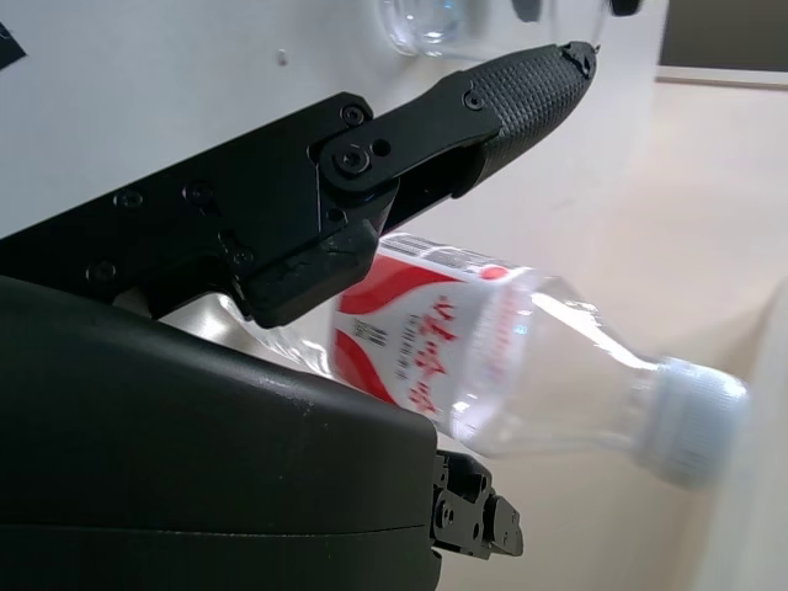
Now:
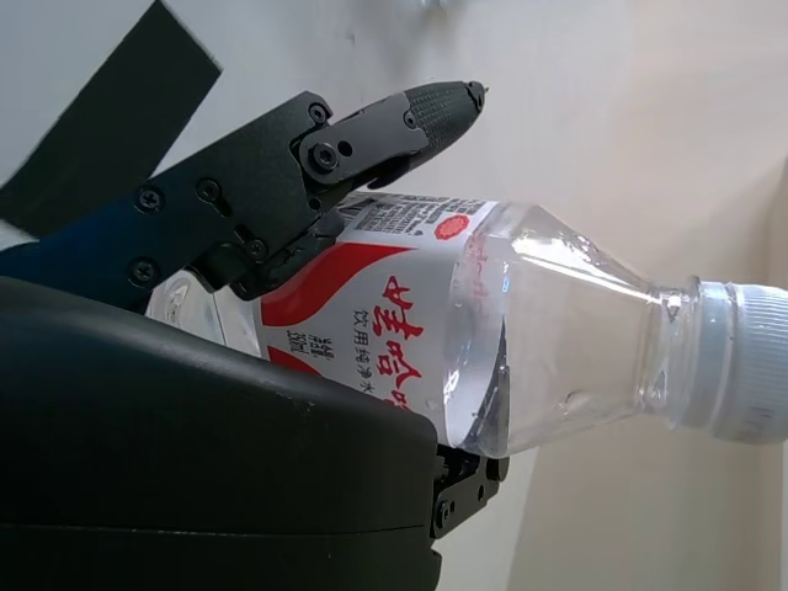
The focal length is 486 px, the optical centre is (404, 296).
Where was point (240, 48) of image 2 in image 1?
[83, 35]
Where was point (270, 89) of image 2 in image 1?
[124, 100]
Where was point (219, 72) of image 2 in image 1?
[31, 56]
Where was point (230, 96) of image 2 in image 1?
[44, 95]
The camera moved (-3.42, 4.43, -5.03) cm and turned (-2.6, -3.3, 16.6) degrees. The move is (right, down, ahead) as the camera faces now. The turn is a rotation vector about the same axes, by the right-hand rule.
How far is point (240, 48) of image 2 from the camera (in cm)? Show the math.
Same point in image 1: (83, 35)
Lens distortion: small
Without the rotation = (83, 35) rotated by (2.6, 3.3, -16.6) degrees = (53, 115)
Disparity in x = 53 - 240 = -187 px
Pixels from centre = 53 - 404 = -351 px
Depth = (focal length * move right - pixels from centre * move ahead) / disparity = (486 * (-3.42) - (-351) * (-5.03)) / (-187) = (-1662.12 - 1765.53) / (-187) = -3427.65 / (-187) = 18.3 cm
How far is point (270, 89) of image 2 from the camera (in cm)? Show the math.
Same point in image 1: (124, 100)
Lens distortion: small
Without the rotation = (124, 100) rotated by (2.6, 3.3, -16.6) degrees = (110, 165)
Disparity in x = 110 - 270 = -160 px
Pixels from centre = 110 - 404 = -294 px
Depth = (focal length * move right - pixels from centre * move ahead) / disparity = (486 * (-3.42) - (-294) * (-5.03)) / (-160) = (-1662.12 - 1478.82) / (-160) = -3140.94 / (-160) = 19.6 cm
